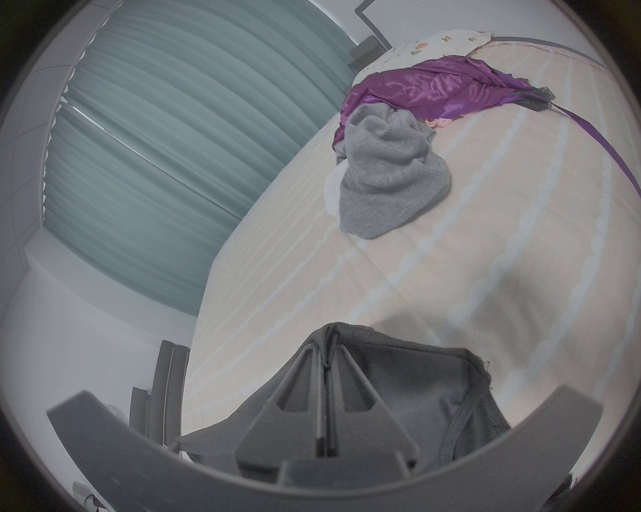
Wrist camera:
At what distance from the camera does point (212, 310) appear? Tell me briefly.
In camera coordinates, point (212, 310) has a depth of 64.8 cm.

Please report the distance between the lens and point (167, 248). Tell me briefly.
The camera is separated from point (167, 248) by 132.2 cm.

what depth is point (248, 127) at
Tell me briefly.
From the lens, point (248, 127) is about 99.4 cm away.

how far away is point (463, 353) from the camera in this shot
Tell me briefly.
From where the picture was taken, point (463, 353) is about 10.1 cm away.

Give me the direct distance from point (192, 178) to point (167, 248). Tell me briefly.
Going straight from point (192, 178) to point (167, 248) covers 75.7 cm.

